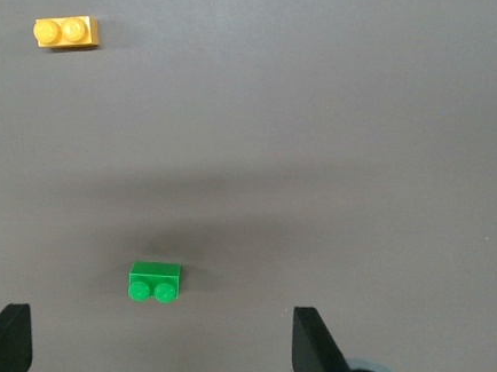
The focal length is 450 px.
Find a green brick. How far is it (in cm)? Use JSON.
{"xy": [149, 279], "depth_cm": 55.4}
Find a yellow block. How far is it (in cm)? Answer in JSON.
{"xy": [57, 31], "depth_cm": 49.8}
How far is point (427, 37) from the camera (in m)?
0.535
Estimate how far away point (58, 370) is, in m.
0.621
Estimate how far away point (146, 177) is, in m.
0.572
